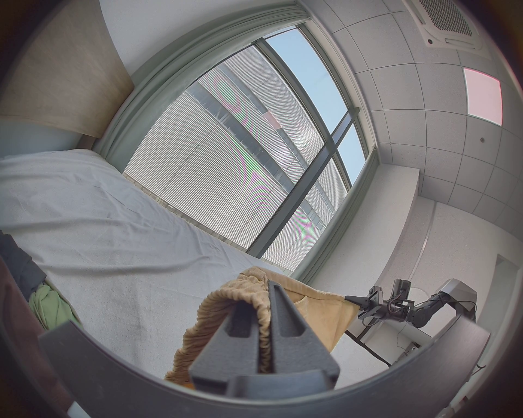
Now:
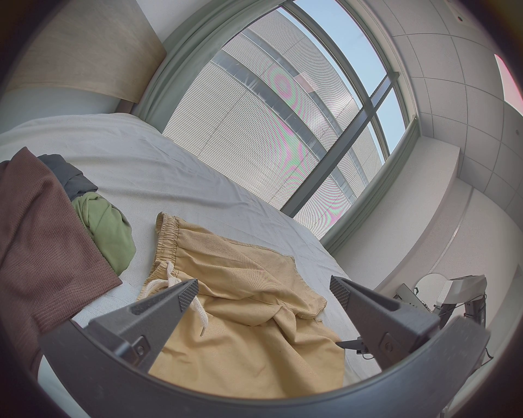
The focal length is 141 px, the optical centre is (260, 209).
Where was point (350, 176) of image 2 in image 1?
[318, 206]
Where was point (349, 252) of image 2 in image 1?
[322, 281]
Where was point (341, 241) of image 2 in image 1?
[313, 272]
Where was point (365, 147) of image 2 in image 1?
[330, 179]
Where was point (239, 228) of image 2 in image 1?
[198, 292]
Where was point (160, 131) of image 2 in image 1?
[121, 170]
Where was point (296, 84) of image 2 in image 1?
[264, 120]
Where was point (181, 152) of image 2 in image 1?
[140, 195]
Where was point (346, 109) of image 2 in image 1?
[310, 143]
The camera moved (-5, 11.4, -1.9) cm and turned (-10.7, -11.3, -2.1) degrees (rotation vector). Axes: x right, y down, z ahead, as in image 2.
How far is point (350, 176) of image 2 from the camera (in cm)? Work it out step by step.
In image 1: (318, 206)
Lens distortion: too large to triangulate
Depth ≈ 151.5 cm
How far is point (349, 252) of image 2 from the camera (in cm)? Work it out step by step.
In image 1: (322, 281)
Lens distortion: too large to triangulate
Depth ≈ 174.3 cm
